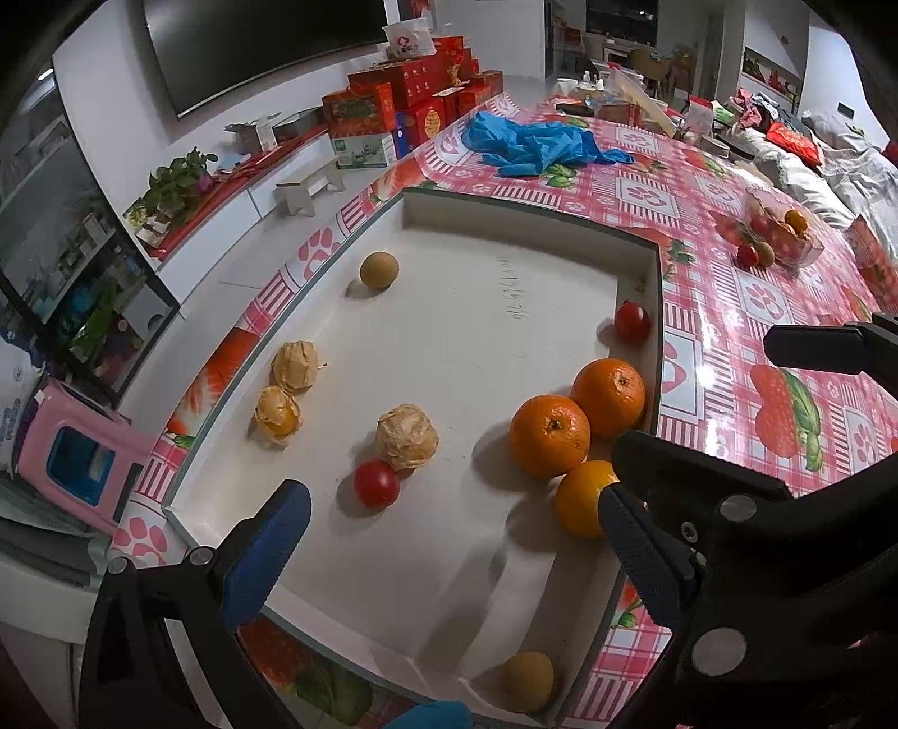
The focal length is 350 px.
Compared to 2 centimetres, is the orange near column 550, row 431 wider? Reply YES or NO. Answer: YES.
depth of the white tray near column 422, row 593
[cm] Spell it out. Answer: Fourteen centimetres.
